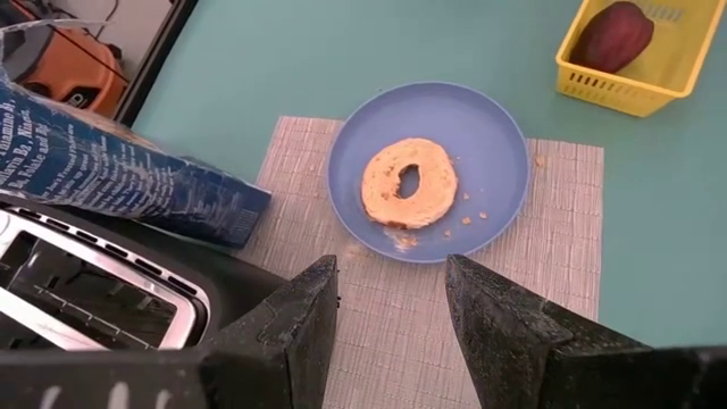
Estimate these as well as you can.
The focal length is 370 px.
[request] how far forward must the claw go to be level with the browned bagel at 412,211
[reply] The along-axis distance from the fingertips to the browned bagel at 412,211 works out to 0.231 meters.
[request] What's the hand-relative offset to the fruit at 615,39?
[reply] From the current fingertip position, the fruit at 615,39 is reached by moving 0.223 meters right, 0.088 meters up and 0.280 meters forward.
[request] How long is a straight line from the fingertips to the plate at 443,113?
[reply] Distance from the fingertips to the plate at 443,113: 0.317 meters.
[request] Looking at the image, is the browned bagel at 412,211 situated on the gripper's left or right?
[reply] To reach the browned bagel at 412,211, the hand has to go right.
